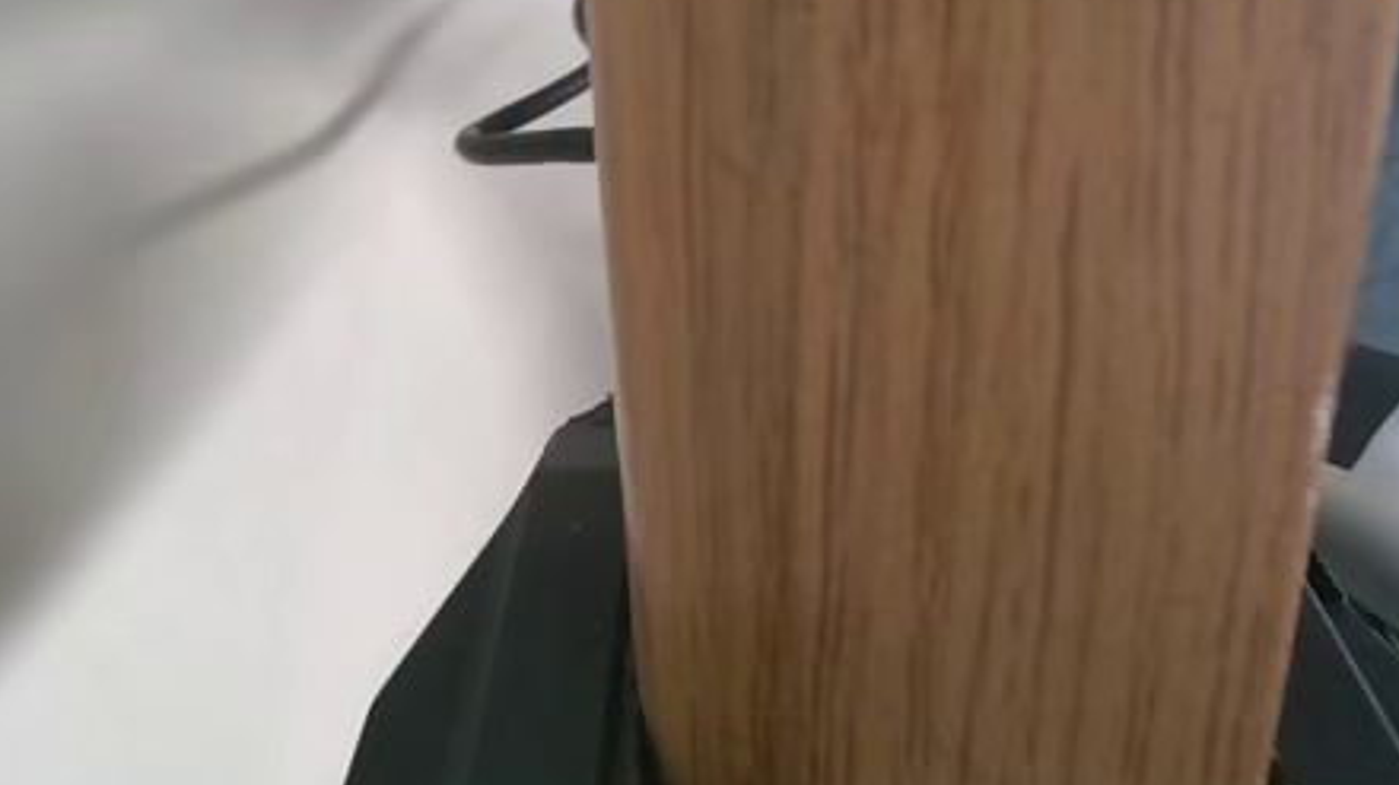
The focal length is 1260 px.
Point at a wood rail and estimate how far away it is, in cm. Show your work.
Position in the image: (990, 278)
Edge pixels: (612, 308), (1349, 308)
Size in the image = 1349 - 612 = 737 px
Real size ≈ 3.4 cm
Distance = focal length · real size / size in the image = 1260 · 3.4 / 737 = 5.8 cm
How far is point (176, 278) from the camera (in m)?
0.284
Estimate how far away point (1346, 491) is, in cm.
31.1
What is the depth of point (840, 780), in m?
0.060
